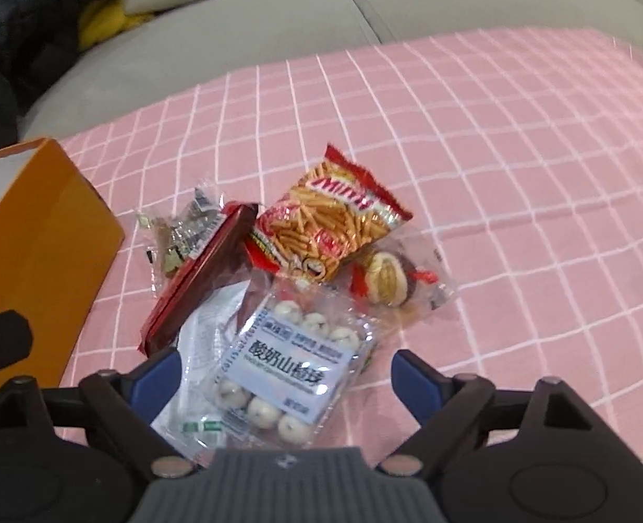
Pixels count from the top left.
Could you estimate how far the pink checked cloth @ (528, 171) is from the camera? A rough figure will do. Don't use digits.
Twenty-six centimetres.

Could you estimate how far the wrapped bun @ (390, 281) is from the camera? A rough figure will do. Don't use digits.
Twenty-one centimetres.

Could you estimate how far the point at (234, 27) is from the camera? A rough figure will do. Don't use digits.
Fifty-one centimetres.

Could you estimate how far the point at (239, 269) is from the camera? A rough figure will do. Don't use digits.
Twenty-five centimetres.

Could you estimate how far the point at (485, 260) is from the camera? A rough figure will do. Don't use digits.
Twenty-three centimetres.

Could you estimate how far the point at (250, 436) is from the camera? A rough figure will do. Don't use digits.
Eighteen centimetres.

